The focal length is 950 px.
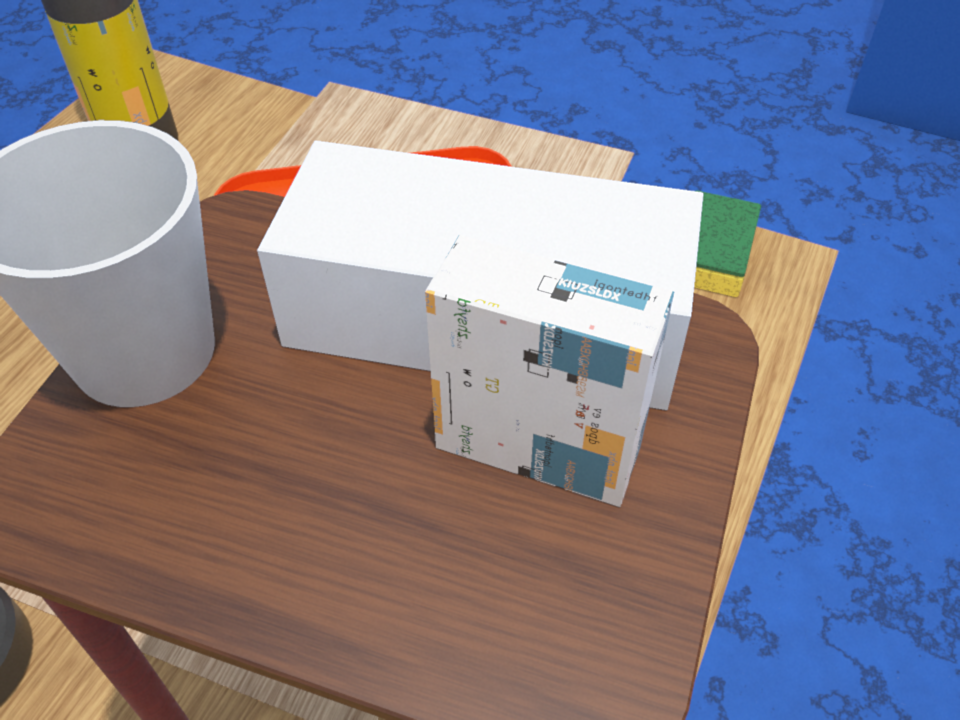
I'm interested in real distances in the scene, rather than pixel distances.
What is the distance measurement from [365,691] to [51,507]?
0.433ft

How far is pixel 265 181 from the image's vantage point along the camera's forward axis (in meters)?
0.883

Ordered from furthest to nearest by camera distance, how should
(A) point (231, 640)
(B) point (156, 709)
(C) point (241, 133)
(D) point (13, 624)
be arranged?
(C) point (241, 133) > (D) point (13, 624) > (B) point (156, 709) > (A) point (231, 640)

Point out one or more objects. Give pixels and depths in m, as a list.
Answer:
- box (409,215): 0.346 m

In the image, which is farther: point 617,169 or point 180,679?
point 617,169

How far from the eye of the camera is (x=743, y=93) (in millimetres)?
2333

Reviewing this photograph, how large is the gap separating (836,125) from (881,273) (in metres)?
0.494

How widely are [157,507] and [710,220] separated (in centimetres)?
59.4

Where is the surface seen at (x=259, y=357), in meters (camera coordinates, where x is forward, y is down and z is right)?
(0.374, -0.001, -0.087)

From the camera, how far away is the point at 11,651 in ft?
1.872

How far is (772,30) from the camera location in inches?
98.91

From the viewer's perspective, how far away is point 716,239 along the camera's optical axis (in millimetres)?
793

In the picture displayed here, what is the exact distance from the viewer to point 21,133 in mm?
2245

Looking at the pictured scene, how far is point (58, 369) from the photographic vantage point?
1.216 feet

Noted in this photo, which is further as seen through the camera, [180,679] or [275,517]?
[180,679]

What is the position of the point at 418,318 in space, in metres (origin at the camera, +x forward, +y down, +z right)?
(0.346, -0.015, -0.022)

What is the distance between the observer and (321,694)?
293mm

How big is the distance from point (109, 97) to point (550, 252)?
65.4cm
